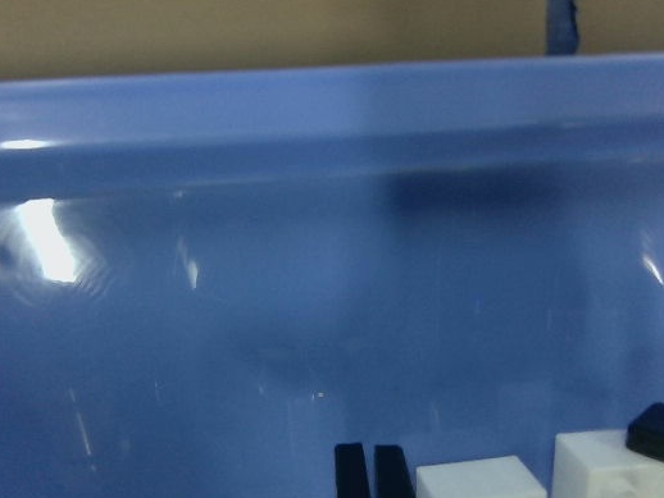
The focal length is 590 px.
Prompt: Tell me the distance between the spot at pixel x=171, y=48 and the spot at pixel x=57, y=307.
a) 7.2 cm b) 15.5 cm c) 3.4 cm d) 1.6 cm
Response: a

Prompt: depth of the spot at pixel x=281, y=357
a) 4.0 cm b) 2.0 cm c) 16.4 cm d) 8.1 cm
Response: c

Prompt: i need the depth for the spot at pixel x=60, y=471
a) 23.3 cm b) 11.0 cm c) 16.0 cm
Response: c

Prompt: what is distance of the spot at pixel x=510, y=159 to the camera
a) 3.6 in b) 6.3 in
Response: b

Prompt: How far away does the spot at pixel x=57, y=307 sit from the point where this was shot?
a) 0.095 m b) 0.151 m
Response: b

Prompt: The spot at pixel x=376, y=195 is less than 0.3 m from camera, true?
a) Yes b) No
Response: a

